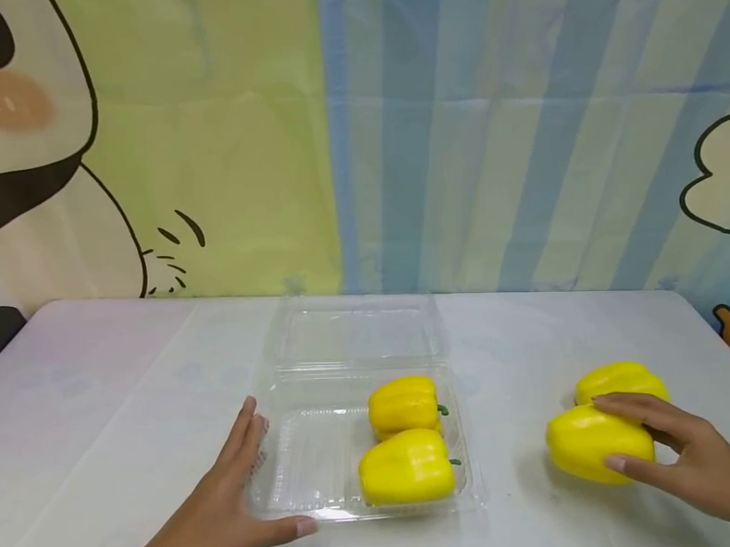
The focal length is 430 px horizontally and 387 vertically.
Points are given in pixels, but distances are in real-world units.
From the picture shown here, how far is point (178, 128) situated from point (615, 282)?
66.8 cm

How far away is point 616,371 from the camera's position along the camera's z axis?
0.467 meters

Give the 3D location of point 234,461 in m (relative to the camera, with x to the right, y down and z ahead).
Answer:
(-0.114, 0.184, 0.388)

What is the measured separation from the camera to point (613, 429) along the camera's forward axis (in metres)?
0.370

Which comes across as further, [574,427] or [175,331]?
[175,331]

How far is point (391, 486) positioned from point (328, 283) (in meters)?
0.355

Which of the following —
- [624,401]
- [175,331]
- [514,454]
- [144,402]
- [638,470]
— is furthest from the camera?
[175,331]

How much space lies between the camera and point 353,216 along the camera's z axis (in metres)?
0.585

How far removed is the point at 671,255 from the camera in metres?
0.635

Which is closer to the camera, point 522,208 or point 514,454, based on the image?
point 514,454

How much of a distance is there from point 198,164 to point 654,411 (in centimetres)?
56.0

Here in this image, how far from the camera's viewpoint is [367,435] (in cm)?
48.8

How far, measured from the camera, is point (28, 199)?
59.3 centimetres

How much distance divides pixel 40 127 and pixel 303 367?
0.421 metres

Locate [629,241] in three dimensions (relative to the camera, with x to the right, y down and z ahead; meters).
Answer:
(0.400, -0.054, 0.627)

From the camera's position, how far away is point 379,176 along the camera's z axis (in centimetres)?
54.4

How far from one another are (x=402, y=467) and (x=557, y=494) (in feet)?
0.573

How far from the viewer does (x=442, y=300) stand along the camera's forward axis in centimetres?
67.1

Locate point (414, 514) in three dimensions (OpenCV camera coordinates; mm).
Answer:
(46, 247, 393)

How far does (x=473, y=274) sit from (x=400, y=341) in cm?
16.6

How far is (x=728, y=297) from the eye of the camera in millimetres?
622

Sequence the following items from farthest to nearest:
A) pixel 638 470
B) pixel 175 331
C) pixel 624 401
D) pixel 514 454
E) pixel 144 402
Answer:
1. pixel 175 331
2. pixel 144 402
3. pixel 514 454
4. pixel 624 401
5. pixel 638 470

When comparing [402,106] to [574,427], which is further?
[402,106]
